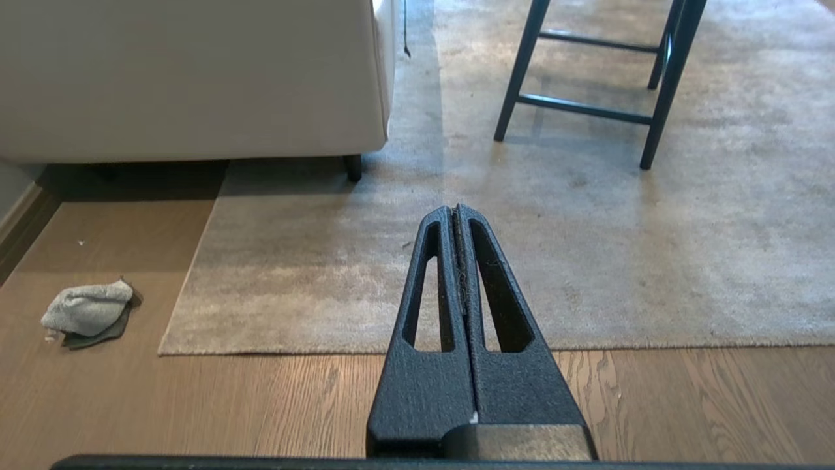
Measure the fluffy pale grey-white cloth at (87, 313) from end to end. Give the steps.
Real size ≈ 9.8 cm
Edge pixels: (83, 286), (91, 335)
Apparent size = √((91 - 83)² + (335 - 286)²) = 50 px
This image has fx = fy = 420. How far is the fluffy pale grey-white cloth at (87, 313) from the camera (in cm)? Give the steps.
Distance from the camera = focal length · real size / apparent size = 420 · 9.8 / 50 = 82.3 cm
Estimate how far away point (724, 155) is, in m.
1.060
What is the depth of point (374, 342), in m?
0.786
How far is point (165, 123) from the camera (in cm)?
83.1
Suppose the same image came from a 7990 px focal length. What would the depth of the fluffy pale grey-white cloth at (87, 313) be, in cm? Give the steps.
Distance from the camera = focal length · real size / apparent size = 7990 · 9.8 / 50 = 1566.0 cm
